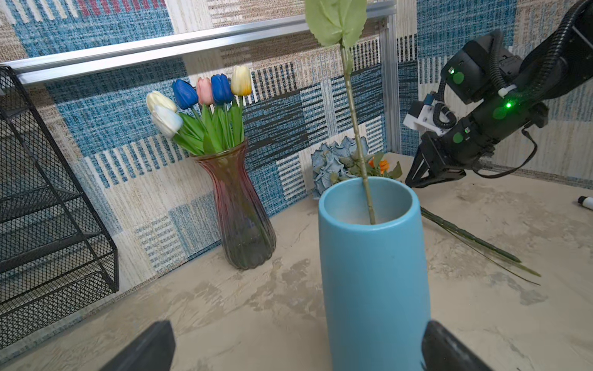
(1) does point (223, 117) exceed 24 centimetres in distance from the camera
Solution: Yes
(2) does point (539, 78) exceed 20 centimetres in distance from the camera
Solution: Yes
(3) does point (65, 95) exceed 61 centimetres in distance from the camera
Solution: No
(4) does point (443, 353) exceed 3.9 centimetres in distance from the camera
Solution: Yes
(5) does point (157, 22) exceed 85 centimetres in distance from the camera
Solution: No
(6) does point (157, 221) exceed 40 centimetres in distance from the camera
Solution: Yes
